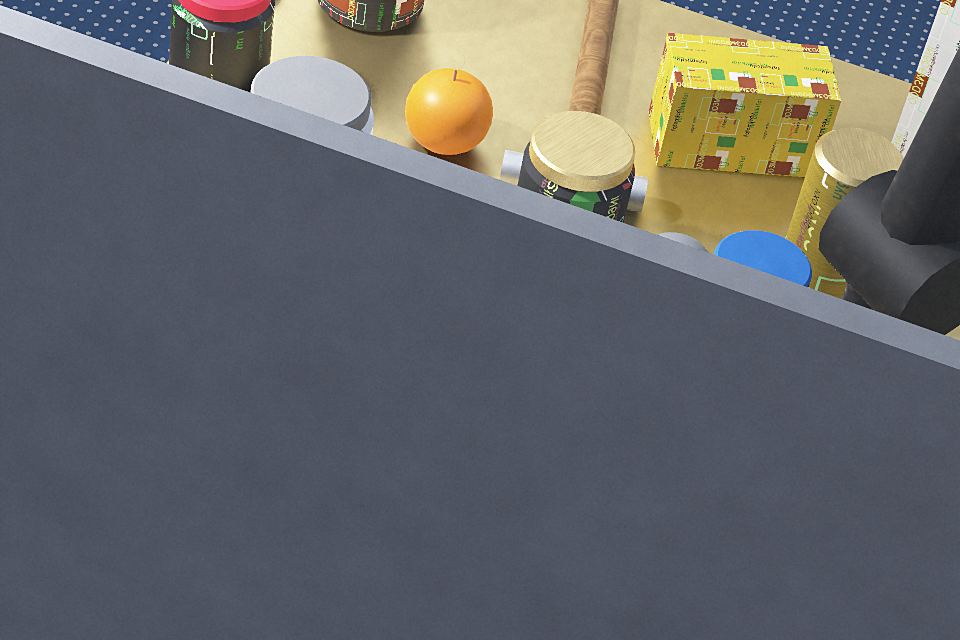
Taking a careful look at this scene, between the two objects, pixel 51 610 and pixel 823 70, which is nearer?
pixel 51 610

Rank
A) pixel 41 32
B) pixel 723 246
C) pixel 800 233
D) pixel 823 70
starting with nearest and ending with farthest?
1. pixel 41 32
2. pixel 723 246
3. pixel 800 233
4. pixel 823 70

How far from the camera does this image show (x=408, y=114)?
5.257 ft

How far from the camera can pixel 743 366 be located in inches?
41.63

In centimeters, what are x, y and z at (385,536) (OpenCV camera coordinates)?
(-5.6, 12.7, 124.4)

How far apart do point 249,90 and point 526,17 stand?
0.918ft

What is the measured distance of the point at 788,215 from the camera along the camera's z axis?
64.21 inches

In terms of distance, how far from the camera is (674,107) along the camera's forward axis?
1.61m

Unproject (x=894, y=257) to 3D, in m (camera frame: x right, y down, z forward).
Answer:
(0.253, -0.038, 1.294)

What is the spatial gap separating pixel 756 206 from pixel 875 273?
33.7 cm

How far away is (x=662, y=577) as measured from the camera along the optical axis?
118.0cm

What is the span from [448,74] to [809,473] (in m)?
0.61

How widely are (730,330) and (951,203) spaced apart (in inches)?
11.16

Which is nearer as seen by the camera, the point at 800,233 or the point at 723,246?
the point at 723,246

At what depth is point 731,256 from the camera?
1412 millimetres

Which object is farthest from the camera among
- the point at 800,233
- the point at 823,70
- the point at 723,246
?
the point at 823,70

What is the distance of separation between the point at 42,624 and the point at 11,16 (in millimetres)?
496

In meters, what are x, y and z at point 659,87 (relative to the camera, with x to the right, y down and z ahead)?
(0.141, -0.182, 1.660)

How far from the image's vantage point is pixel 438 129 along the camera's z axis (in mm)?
1588

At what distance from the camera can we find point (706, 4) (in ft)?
10.92

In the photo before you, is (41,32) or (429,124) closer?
(41,32)

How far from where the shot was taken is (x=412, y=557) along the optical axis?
4.094ft

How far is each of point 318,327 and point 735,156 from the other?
0.59 m
